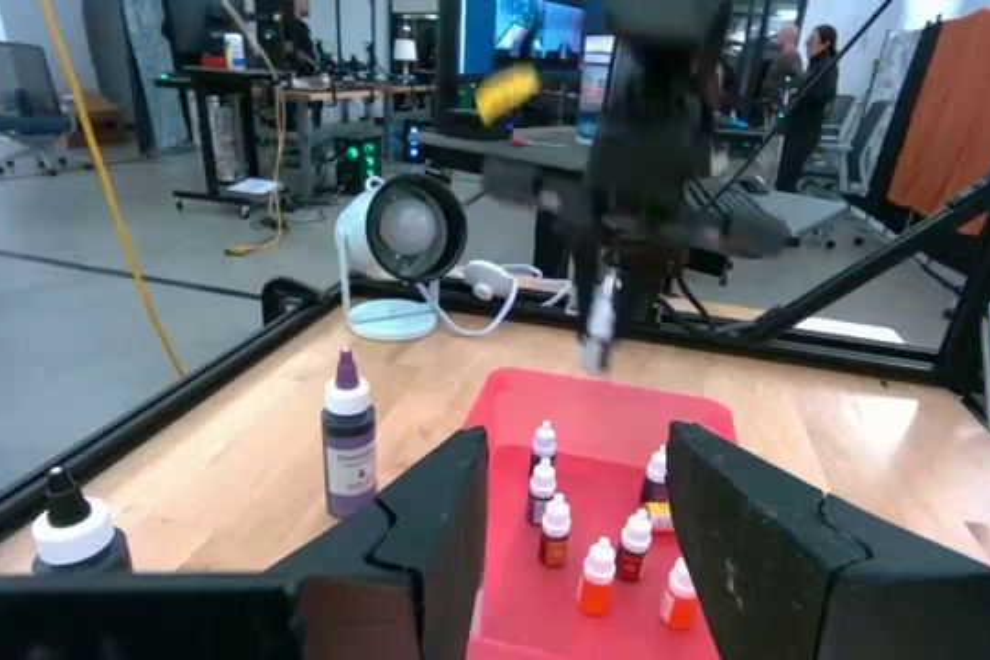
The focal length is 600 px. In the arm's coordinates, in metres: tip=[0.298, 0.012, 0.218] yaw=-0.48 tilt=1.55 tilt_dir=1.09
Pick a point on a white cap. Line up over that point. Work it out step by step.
White cap: at (66, 541)
Where the gripper would land: below the image
Gap right in the image ~ -0.193 m
Gap up in the image ~ 0.106 m
Image right, in the arm's axes = (cos(yaw), sin(yaw)) = (cos(-0.48), sin(-0.48)) = (0.887, -0.462)
Image up, in the arm's axes = (-sin(yaw), cos(yaw)) = (0.462, 0.887)
Move = gap right * image right + gap up * image up = -0.193 * (0.887, -0.462) + 0.106 * (0.462, 0.887) = (-0.122, 0.183) m
Goal = tip + move = (0.298, 0.012) + (-0.122, 0.183) = (0.176, 0.195) m
Length of the move = sqrt((-0.122)**2 + 0.183**2) = 0.220 m
Lined up to begin with (within 0.02 m)? 0.220 >= 0.02, so no
